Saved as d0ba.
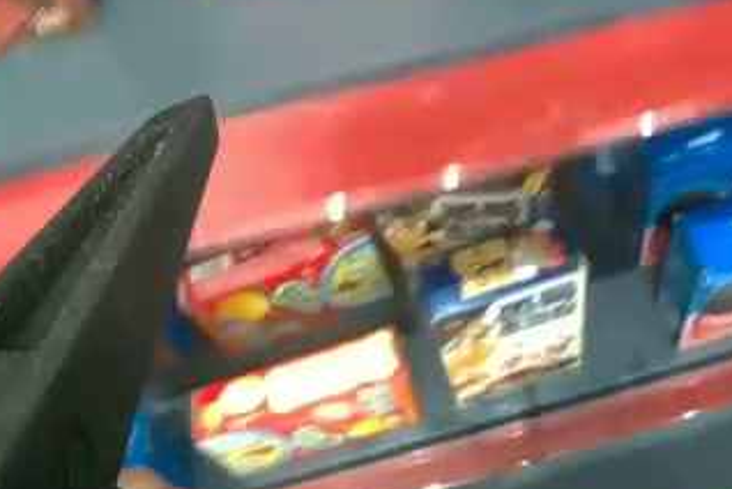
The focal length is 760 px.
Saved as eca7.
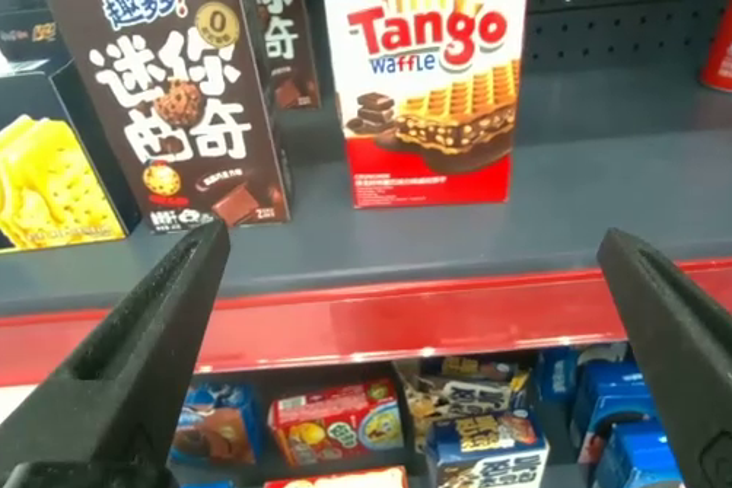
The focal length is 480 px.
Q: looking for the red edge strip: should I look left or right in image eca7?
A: Right
